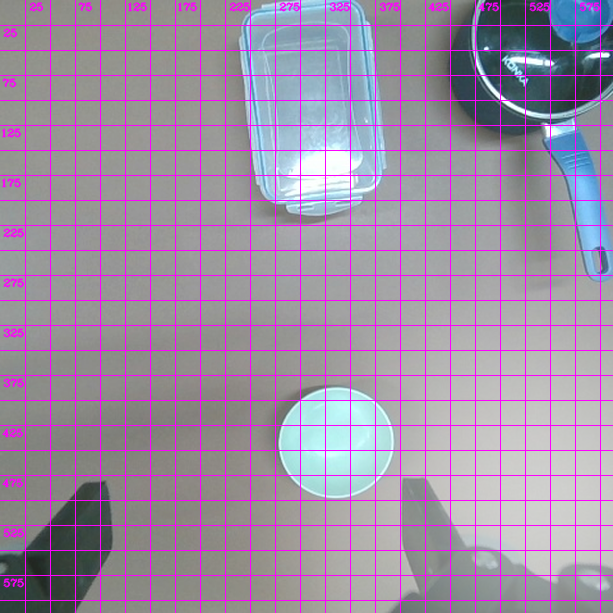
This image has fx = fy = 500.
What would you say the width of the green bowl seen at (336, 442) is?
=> About 137mm.
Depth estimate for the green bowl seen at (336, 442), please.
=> About 617mm.
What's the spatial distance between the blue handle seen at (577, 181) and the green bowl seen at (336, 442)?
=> About 398mm.
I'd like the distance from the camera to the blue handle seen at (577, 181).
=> About 509mm.
